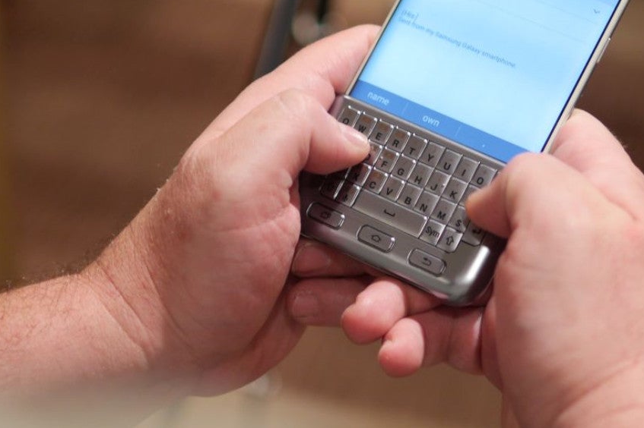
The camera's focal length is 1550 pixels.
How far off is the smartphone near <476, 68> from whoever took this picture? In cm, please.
55.9 centimeters
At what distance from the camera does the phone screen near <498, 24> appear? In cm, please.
55.9 centimeters
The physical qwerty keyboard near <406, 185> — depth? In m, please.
0.548 meters
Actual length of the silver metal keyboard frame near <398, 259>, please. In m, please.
0.072 meters
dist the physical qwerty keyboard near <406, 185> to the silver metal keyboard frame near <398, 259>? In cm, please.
2.8 centimeters
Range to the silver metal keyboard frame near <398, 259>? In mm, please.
535 millimeters
